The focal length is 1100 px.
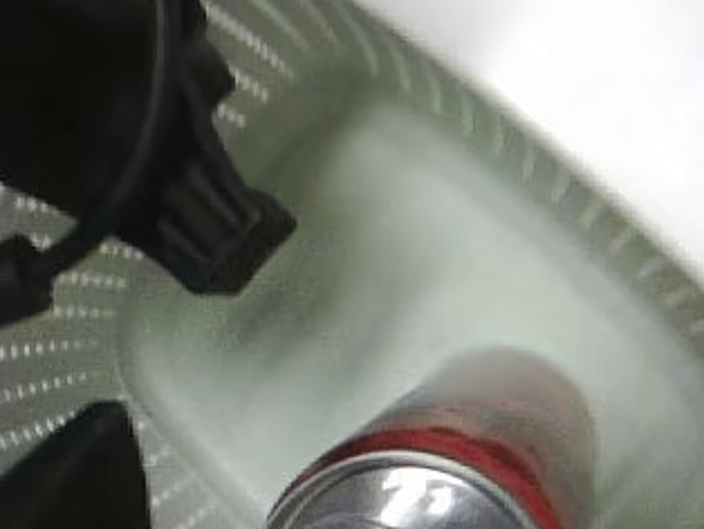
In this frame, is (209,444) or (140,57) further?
(209,444)

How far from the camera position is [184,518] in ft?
1.182

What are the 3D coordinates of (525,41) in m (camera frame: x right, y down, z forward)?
(0.056, -0.072, 0.348)

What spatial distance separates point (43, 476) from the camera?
0.102 meters

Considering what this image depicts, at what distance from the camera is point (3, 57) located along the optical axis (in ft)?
0.635

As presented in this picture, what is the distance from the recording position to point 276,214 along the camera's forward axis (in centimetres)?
21.9

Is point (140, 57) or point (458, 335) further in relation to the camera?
point (458, 335)

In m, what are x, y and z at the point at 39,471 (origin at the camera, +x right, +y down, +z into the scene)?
(-0.028, 0.019, 0.102)

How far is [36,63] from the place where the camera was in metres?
0.198

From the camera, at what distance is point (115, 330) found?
1.203 feet

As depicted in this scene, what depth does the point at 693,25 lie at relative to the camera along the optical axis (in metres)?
0.337

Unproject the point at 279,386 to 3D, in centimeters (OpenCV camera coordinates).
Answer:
(-2.4, 4.0, 36.6)

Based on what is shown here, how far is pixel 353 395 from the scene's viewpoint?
0.362 metres

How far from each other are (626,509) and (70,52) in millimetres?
230

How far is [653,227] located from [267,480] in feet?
0.492

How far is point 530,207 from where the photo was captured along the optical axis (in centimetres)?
34.3

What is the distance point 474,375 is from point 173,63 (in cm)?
16.4

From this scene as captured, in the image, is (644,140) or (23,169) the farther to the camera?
(644,140)

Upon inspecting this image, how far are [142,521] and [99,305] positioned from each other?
0.245 meters

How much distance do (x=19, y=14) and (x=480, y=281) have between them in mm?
195

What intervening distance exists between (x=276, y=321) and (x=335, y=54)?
9.0 centimetres
